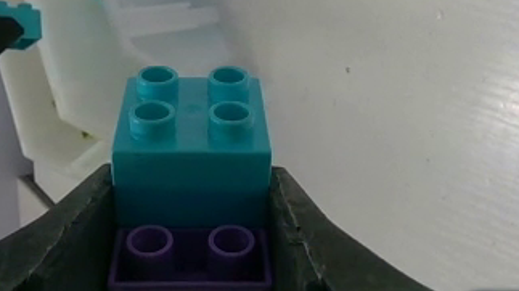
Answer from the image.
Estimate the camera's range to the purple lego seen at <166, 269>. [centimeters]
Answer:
12.0 centimeters.
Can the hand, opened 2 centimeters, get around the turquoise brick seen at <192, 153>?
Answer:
No.
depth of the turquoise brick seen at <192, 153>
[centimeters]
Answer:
12.2 centimeters.
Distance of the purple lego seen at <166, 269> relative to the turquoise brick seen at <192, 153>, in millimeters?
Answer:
22 millimeters.
